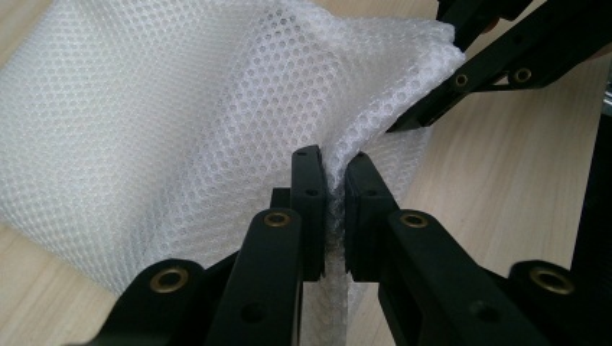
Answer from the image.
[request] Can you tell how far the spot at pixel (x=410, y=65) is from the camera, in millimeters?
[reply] 102
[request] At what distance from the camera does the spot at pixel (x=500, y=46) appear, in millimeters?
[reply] 121
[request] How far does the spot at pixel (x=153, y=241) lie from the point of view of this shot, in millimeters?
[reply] 137
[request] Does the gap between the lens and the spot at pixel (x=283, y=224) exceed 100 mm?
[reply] Nope
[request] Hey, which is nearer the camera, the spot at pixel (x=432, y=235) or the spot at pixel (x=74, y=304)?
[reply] spot at pixel (x=432, y=235)
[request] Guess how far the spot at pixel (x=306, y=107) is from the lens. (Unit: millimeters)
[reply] 135
